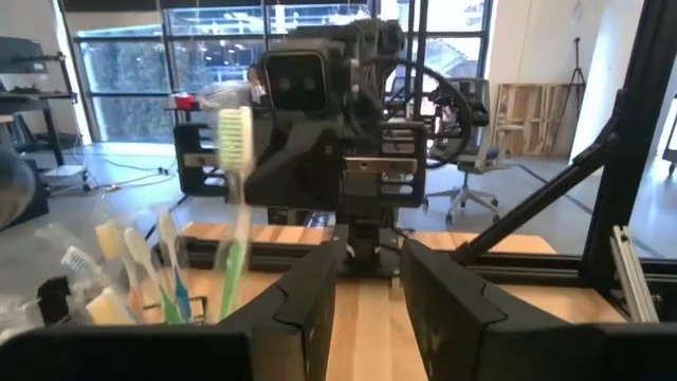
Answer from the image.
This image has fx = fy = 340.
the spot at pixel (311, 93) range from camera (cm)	24.4
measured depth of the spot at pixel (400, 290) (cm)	52.7
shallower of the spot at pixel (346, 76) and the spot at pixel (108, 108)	spot at pixel (346, 76)
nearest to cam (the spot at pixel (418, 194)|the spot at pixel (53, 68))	spot at pixel (418, 194)
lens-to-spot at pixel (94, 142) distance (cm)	484.7
